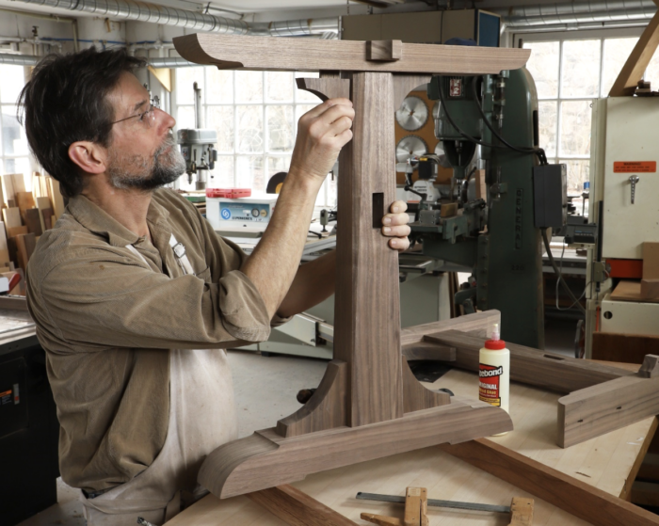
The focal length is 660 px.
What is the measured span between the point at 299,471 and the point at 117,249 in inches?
17.9

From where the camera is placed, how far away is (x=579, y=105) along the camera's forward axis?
5.86 metres

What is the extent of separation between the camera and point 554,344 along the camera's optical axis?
4648 millimetres

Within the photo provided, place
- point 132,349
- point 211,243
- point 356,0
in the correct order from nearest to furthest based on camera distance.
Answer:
point 132,349 < point 211,243 < point 356,0

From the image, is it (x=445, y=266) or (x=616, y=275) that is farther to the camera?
(x=445, y=266)

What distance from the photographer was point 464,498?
105 centimetres

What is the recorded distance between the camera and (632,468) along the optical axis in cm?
112

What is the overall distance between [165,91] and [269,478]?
7.50m

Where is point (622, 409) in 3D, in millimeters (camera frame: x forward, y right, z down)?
(1272, 566, 283)

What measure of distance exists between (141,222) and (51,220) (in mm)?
6471

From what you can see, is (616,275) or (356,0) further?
(356,0)

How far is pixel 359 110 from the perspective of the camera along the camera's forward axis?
3.32ft

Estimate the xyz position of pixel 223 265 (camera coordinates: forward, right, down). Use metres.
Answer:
(1.42, -0.23, 0.01)

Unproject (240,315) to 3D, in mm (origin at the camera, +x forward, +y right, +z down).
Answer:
(949, -128, 76)

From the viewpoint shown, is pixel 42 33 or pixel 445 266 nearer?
pixel 445 266

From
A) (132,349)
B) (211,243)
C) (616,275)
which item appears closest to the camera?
(132,349)

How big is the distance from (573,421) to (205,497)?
2.16ft

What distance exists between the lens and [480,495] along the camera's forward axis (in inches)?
41.8

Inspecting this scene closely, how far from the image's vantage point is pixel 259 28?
267 inches

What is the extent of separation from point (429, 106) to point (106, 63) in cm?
492

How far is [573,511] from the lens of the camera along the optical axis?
3.29ft

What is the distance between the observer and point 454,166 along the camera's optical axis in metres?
2.97

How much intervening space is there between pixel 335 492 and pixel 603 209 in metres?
2.07
